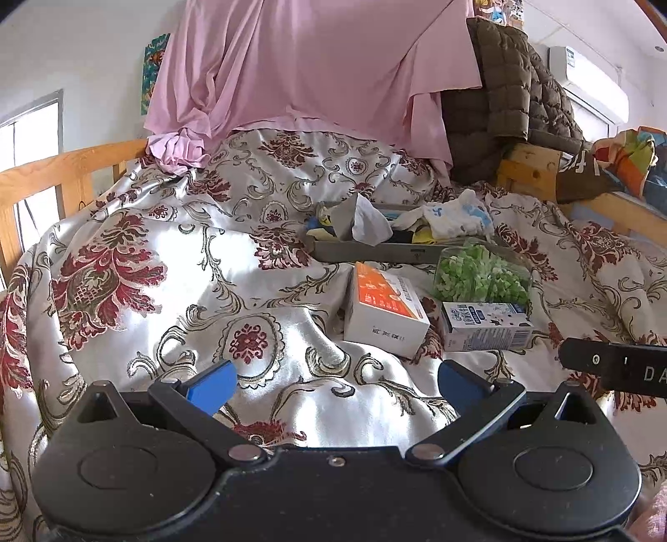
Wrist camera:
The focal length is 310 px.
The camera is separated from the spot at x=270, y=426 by 8.1 inches.
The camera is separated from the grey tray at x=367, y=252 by 19.6 inches.
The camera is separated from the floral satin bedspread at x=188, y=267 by 13.3 inches.
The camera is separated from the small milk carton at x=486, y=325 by 13.0 inches.
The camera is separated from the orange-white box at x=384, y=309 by 11.8 inches.
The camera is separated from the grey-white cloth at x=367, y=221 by 18.6 inches.
